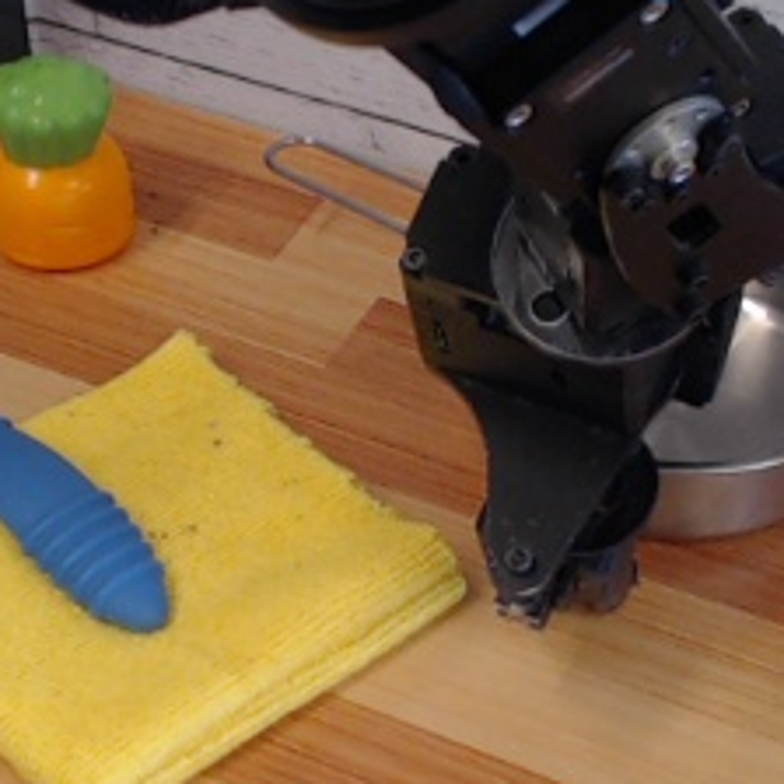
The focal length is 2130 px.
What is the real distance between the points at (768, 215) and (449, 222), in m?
0.067
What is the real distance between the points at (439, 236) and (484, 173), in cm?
1.5
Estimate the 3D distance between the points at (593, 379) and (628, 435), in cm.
2.1
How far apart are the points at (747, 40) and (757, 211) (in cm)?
3.4
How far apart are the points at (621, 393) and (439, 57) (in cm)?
13.3
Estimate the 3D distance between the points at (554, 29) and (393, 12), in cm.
4.1
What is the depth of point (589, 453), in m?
0.414
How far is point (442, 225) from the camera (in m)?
0.386
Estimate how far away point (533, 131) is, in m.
0.283
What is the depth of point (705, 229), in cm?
34.2
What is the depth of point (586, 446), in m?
0.414
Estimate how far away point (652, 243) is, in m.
0.331
